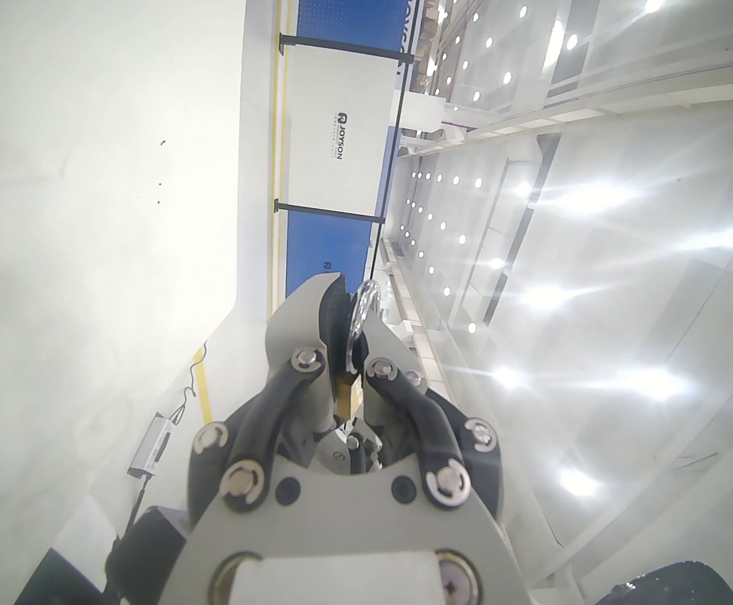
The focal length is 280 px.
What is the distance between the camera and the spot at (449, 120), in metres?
6.30
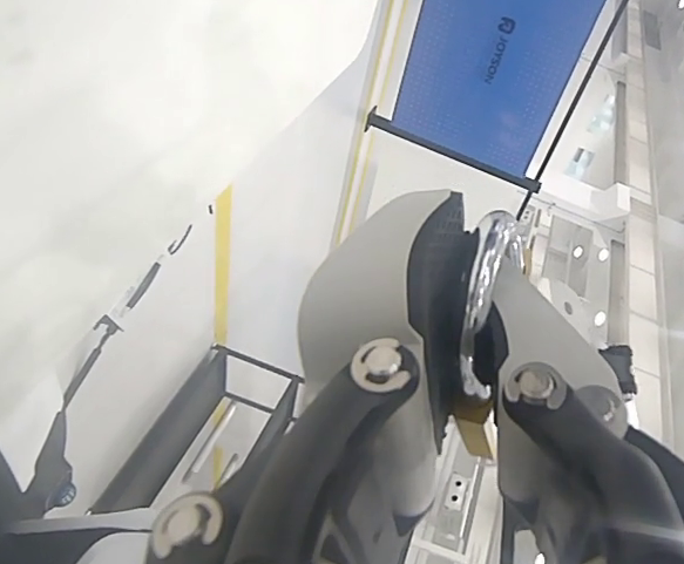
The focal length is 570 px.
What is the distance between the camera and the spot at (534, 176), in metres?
3.29
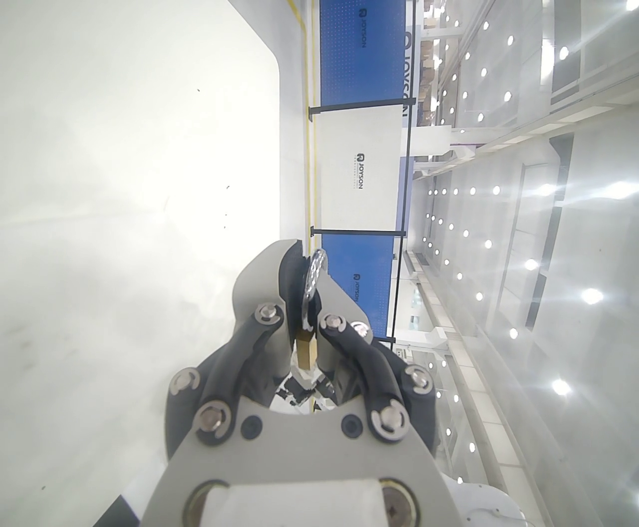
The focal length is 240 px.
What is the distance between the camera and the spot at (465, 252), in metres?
6.82
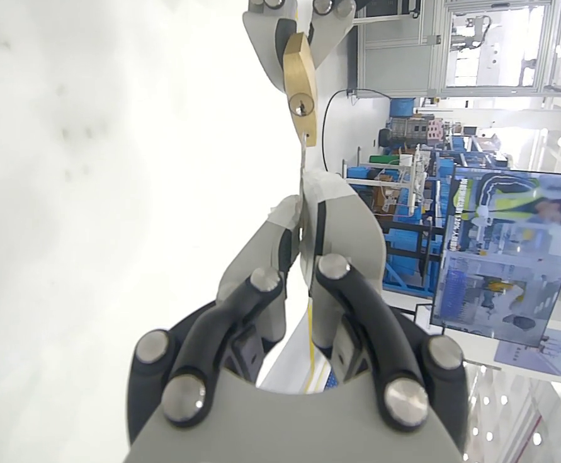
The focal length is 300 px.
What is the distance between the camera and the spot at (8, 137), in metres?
0.18
